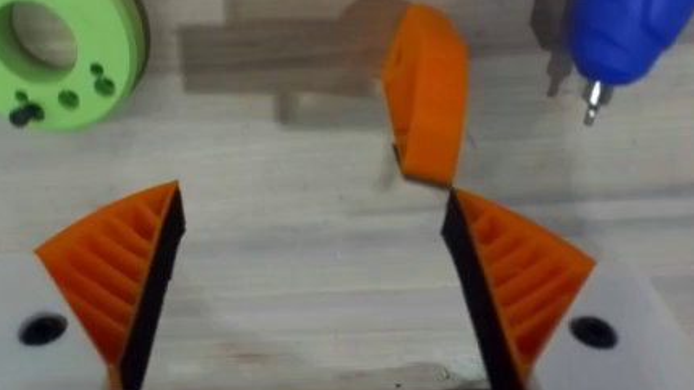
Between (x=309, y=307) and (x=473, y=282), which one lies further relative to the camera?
(x=309, y=307)

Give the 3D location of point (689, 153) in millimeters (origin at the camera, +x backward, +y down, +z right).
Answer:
(-330, -23, 185)

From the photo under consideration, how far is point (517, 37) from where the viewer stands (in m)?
0.286

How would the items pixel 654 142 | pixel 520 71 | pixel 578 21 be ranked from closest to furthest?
1. pixel 578 21
2. pixel 520 71
3. pixel 654 142

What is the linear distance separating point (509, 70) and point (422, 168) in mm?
108

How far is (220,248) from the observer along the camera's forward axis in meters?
0.346

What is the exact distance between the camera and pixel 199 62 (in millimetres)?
281

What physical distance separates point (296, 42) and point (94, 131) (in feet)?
0.379

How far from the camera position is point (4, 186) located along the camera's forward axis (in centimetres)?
31.2

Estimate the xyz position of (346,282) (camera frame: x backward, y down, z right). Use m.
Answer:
(-0.366, 0.054, -0.001)

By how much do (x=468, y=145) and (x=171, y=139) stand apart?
0.157 metres

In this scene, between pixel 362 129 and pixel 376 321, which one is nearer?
pixel 362 129

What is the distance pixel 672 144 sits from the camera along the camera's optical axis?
0.325m

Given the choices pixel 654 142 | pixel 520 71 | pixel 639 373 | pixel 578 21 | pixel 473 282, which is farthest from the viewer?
pixel 654 142

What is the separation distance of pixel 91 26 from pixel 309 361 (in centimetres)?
25.7

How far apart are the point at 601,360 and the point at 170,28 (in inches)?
9.25

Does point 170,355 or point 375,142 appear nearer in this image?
point 375,142

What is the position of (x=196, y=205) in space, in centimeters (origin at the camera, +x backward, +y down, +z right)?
(-32.7, 0.6, -8.5)

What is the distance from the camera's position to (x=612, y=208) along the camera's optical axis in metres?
0.347

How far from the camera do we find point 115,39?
9.90 inches

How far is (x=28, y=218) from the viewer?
0.325 m

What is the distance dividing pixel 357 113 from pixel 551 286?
191 millimetres

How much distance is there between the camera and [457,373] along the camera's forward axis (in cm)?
41.6
